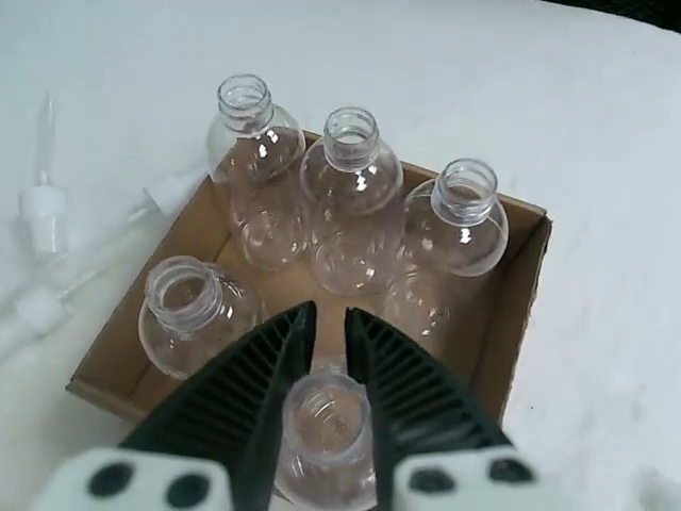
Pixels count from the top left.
Which has the lower depth value, the shallow brown cardboard box at <530, 280> or the point at <55, 28>? Answer in a sentence.
Answer: That would be the shallow brown cardboard box at <530, 280>.
What depth would a depth sensor at the camera report for the point at <102, 34>? Tell me briefly.
Answer: Close to 37.4 centimeters.
The point at <89, 382> is how far from the camera? Tell me briefly.
Answer: Roughly 20.5 centimeters from the viewpoint.
Given the point at <599, 126> and the point at <446, 481>, return the one farther from the camera. Answer in a sentence.
Answer: That's the point at <599, 126>.
Please tell me the depth of the point at <464, 441> as seen from the camera. Tell me briefly.
Answer: Approximately 8.6 centimeters.
How far does the point at <176, 438> lie from the point of view of this shot? Tell me briefly.
Answer: Looks like 8.5 centimeters.
If you measured straight from the point at <176, 438> to the shallow brown cardboard box at <530, 280> with a ruler, what would you get? Tell me briefly.
Answer: Close to 17.4 centimeters.
How far is it from the point at <89, 382> over to the point at <599, 126>? Tell me briefly.
Answer: Looks like 34.2 centimeters.
